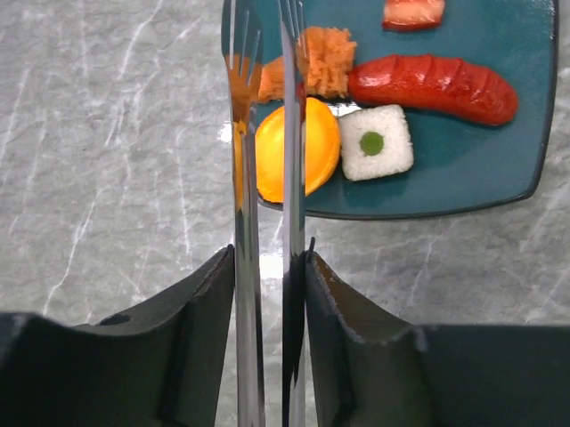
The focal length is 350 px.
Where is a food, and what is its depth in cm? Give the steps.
Position in the image: (454, 86)
Endpoints: (351, 71), (518, 99)
Apparent span = sqrt((518 - 351)^2 + (99 - 71)^2) = 169 px
Real span ≈ 9.3 cm
Distance = focal length * real span / apparent span = 350 * 9.3 / 169 = 19.3 cm
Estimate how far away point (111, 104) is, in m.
0.282
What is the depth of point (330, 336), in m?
0.069
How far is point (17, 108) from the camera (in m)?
0.306
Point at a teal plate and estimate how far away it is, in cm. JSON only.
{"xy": [472, 166], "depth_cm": 20.7}
